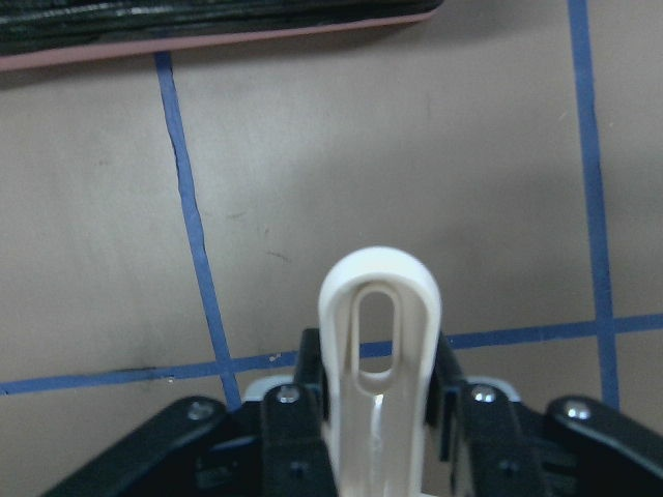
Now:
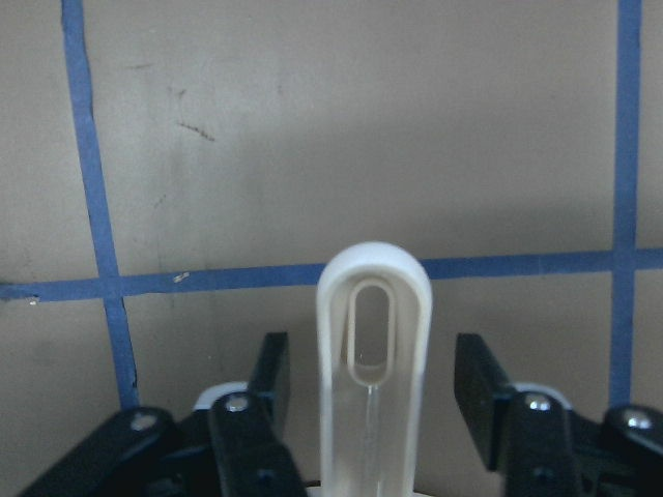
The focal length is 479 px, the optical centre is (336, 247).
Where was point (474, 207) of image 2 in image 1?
[486, 296]
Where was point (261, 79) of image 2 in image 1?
[321, 216]
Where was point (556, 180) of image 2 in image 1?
[546, 272]
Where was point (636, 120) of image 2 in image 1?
[604, 224]
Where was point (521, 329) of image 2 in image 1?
[530, 382]
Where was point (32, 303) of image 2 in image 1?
[170, 381]
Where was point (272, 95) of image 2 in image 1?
[330, 227]
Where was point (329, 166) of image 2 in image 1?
hidden
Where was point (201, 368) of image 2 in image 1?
hidden
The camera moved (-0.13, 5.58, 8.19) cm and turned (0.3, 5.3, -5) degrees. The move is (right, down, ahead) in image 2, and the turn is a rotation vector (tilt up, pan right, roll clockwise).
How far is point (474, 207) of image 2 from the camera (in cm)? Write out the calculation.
Match in image 1: (486, 296)
Lens distortion: small
Without the rotation = (486, 296) rotated by (-0.3, -5.3, 5) degrees = (434, 308)
Disparity in y = 308 − 207 = 101 px
Pixels from centre = 308 − 247 = 61 px
Depth = (focal length × move down − pixels from centre × move ahead) ÷ disparity = (479 × 5.58 − 61 × 8.19) ÷ 101 = (2672.82 − 499.59) ÷ 101 = 2173.23 ÷ 101 = 21.5 cm
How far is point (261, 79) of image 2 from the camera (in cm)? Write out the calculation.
Match in image 1: (321, 216)
Lens distortion: small
Without the rotation = (321, 216) rotated by (-0.3, -5.3, 5) degrees = (279, 215)
Disparity in y = 215 − 79 = 136 px
Pixels from centre = 215 − 247 = -32 px
Depth = (focal length × move down − pixels from centre × move ahead) ÷ disparity = (479 × 5.58 − (-32) × 8.19) ÷ 136 = (2672.82 − (-262.08)) ÷ 136 = 2934.9 ÷ 136 = 21.6 cm
